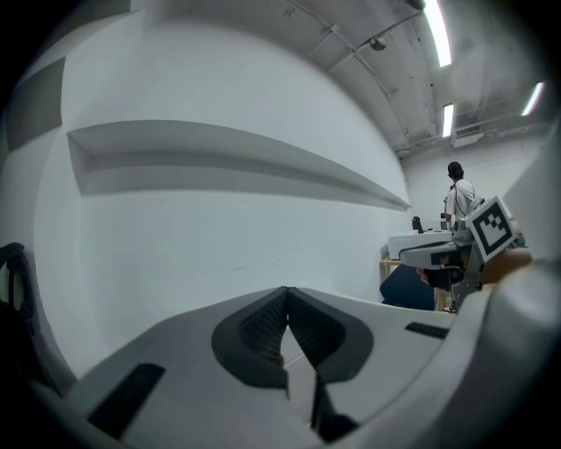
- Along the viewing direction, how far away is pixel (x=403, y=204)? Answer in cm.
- About 227.2 cm.
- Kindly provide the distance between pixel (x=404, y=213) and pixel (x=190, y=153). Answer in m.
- About 3.985 m.
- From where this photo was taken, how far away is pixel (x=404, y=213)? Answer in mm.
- About 2556 mm.
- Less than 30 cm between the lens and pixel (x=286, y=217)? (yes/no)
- No.
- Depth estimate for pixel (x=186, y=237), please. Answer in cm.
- About 37.1 cm.
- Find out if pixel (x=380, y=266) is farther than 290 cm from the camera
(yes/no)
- No.
